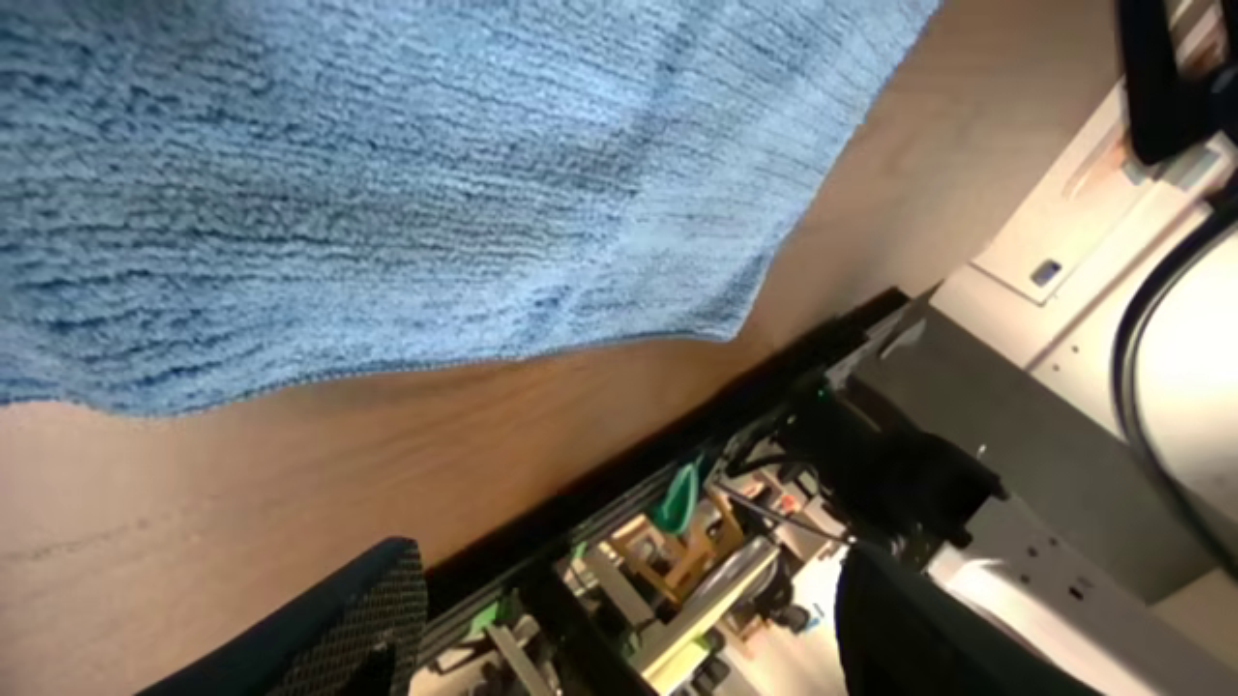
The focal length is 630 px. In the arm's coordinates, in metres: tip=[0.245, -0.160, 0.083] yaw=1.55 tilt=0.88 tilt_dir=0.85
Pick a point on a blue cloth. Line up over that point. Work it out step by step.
Blue cloth: at (337, 186)
Spot straight below the gripper: (324, 241)
Error right in the picture ≈ 0.008 m
Error up in the picture ≈ 0.009 m
Picture right, in the arm's axes = (cos(yaw), sin(yaw)) = (cos(1.55), sin(1.55)) = (0.021, 1.000)
Picture up, in the arm's axes = (-sin(yaw), cos(yaw)) = (-1.000, 0.021)
Move = error right × picture right + error up × picture up = 0.008 × (0.021, 1.000) + 0.009 × (-1.000, 0.021) = (-0.009, 0.008) m
New position = tip + move = (0.245, -0.160) + (-0.009, 0.008) = (0.236, -0.152) m
Length of the move = √((-0.009)² + 0.008²) = 0.012 m
Lined up to begin with (within 0.02 m)? 0.012 < 0.02, so yes
